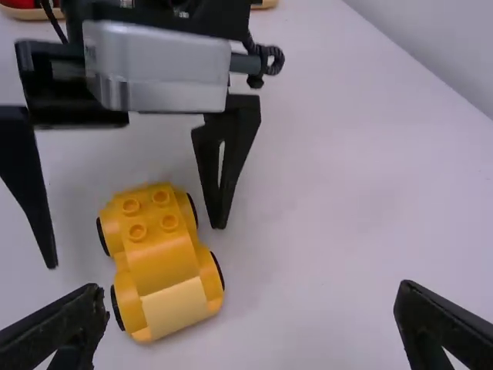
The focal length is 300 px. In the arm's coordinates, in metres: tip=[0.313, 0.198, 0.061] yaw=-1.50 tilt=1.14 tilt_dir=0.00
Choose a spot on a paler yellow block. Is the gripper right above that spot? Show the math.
Paler yellow block: at (168, 287)
Going straight down, the gripper lands at: (227, 359)
Gap right in the picture ~ -0.034 m
Gap up in the picture ~ 0.026 m
Picture right, in the arm's axes = (cos(yaw), sin(yaw)) = (cos(-1.50), sin(-1.50)) = (0.071, -0.997)
Picture up, in the arm's axes = (-sin(yaw), cos(yaw)) = (0.997, 0.071)
Move = gap right * picture right + gap up * picture up = -0.034 * (0.071, -0.997) + 0.026 * (0.997, 0.071) = (0.024, 0.036) m
Goal = tip + move = (0.313, 0.198) + (0.024, 0.036) = (0.337, 0.234) m
Distance to move = sqrt(0.024**2 + 0.036**2) = 0.043 m
Lined up (within 0.02 m)? 0.043 >= 0.02, so no
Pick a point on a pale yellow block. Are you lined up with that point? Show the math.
Pale yellow block: at (175, 307)
Going straight down, the gripper lands at: (227, 359)
Gap right in the picture ~ -0.030 m
Gap up in the picture ~ 0.018 m
Picture right, in the arm's axes = (cos(yaw), sin(yaw)) = (cos(-1.50), sin(-1.50)) = (0.071, -0.997)
Picture up, in the arm's axes = (-sin(yaw), cos(yaw)) = (0.997, 0.071)
Move = gap right * picture right + gap up * picture up = -0.030 * (0.071, -0.997) + 0.018 * (0.997, 0.071) = (0.016, 0.031) m
Goal = tip + move = (0.313, 0.198) + (0.016, 0.031) = (0.329, 0.229) m
Distance to move = sqrt(0.016**2 + 0.031**2) = 0.035 m
Lined up (within 0.02 m)? 0.035 >= 0.02, so no
